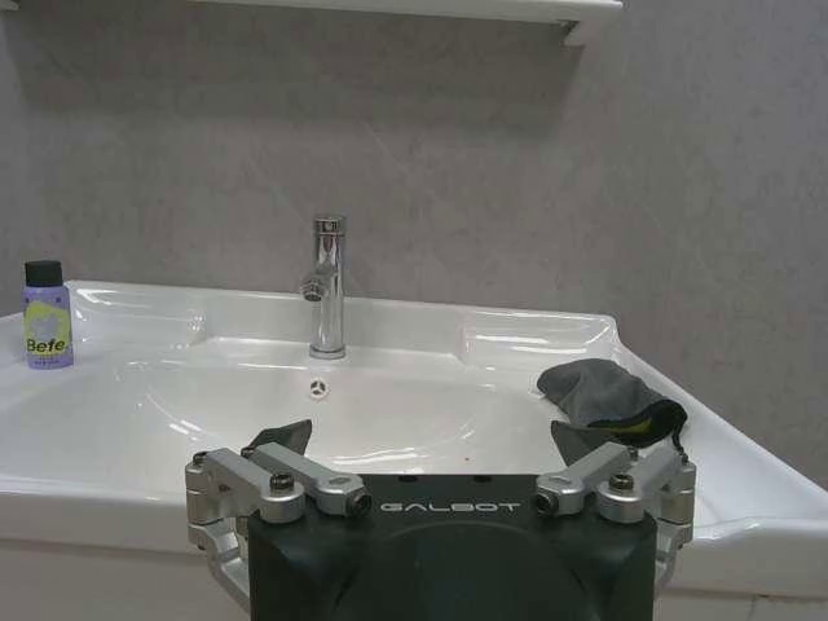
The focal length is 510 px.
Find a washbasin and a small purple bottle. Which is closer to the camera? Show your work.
Washbasin: at (78, 466), depth ≈ 50.2 cm
Small purple bottle: at (47, 331), depth ≈ 56.9 cm
Comparison: 50.2 < 56.9
Answer: washbasin
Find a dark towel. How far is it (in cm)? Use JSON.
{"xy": [606, 392], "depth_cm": 49.6}
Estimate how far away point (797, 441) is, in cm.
78.2
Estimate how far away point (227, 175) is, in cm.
71.8
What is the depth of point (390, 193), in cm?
71.7
